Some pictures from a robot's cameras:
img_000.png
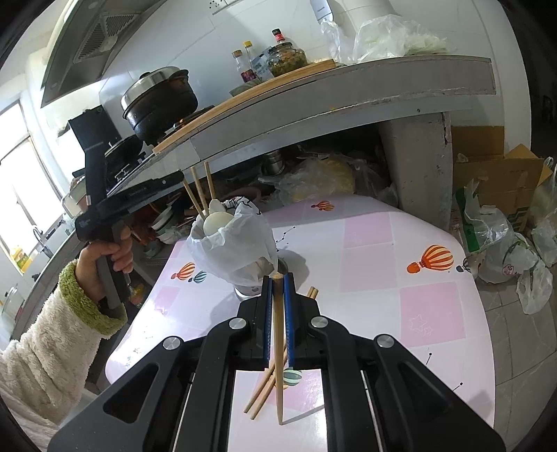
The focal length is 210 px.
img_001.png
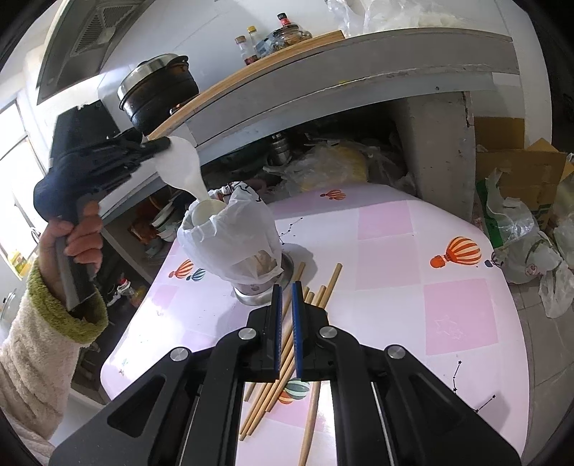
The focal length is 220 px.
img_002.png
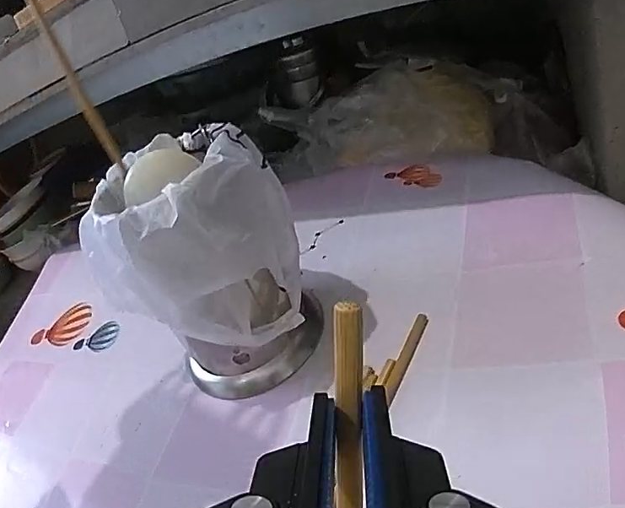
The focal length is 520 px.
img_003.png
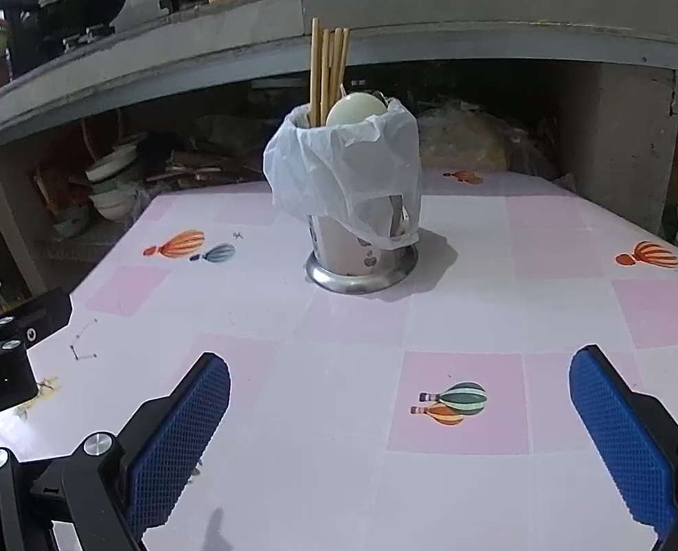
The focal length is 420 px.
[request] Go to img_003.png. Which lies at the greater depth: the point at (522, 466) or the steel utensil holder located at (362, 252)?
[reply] The steel utensil holder located at (362, 252)
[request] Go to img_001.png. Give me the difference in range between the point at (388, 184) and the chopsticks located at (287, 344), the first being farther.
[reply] Roughly 0.248m
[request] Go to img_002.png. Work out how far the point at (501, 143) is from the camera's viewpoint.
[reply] Roughly 0.580m
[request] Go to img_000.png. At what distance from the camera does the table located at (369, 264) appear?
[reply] Roughly 0.340m
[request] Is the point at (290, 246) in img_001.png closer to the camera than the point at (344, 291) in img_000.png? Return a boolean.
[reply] False
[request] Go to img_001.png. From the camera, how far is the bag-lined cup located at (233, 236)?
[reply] Roughly 0.264m
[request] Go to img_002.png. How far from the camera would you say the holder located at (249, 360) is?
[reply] Roughly 0.367m
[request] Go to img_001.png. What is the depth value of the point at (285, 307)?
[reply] Roughly 0.308m
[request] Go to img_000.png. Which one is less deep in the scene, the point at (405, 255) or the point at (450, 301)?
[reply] The point at (450, 301)
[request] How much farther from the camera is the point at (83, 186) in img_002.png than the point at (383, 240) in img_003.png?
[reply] 0.447m
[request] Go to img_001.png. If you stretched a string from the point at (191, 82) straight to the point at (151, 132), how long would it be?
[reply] Roughly 0.218m
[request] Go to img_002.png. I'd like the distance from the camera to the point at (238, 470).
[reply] Roughly 0.322m
